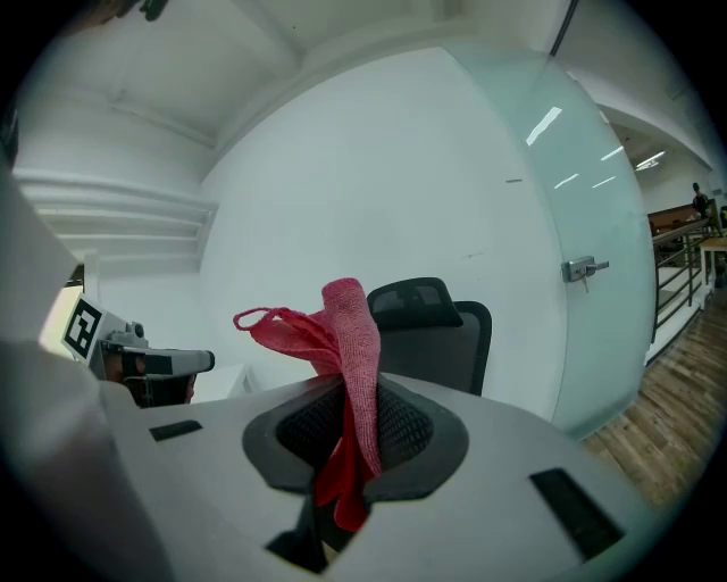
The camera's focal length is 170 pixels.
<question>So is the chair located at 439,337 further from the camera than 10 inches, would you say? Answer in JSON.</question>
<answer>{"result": true}</answer>
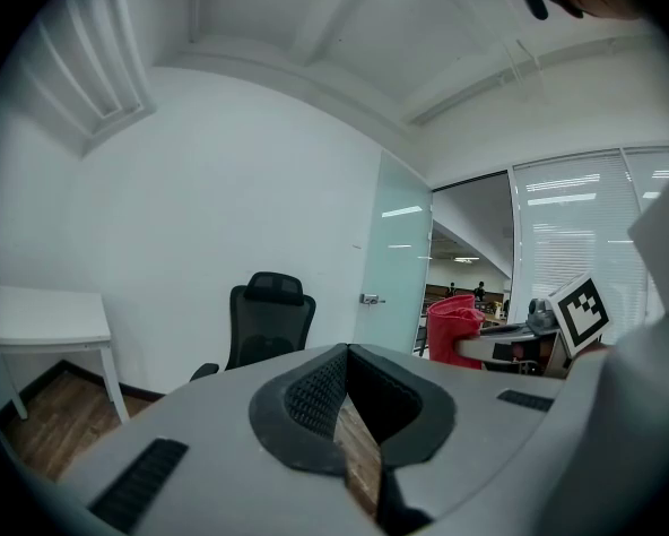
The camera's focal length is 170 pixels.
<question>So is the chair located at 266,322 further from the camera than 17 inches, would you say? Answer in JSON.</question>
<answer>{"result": true}</answer>
